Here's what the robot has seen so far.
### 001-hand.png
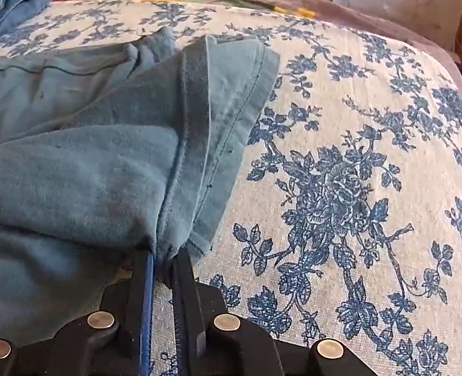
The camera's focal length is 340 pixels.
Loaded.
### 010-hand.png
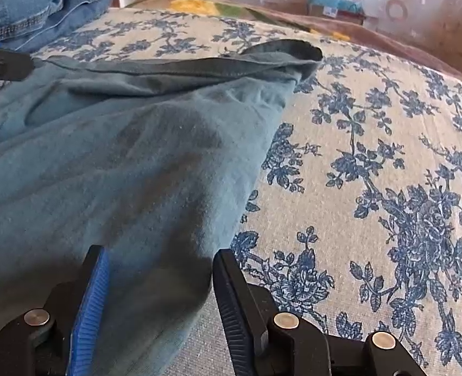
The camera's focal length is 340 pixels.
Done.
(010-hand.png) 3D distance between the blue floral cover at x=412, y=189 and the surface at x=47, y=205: 0.208 meters
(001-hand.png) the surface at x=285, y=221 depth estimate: 0.159 meters
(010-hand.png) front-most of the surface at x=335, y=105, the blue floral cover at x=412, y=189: The blue floral cover at x=412, y=189
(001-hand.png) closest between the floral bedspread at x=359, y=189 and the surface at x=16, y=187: The surface at x=16, y=187
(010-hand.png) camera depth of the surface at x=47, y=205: 0.139 meters
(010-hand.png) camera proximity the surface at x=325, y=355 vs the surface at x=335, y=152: The surface at x=325, y=355
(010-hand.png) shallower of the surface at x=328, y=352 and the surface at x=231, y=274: The surface at x=328, y=352
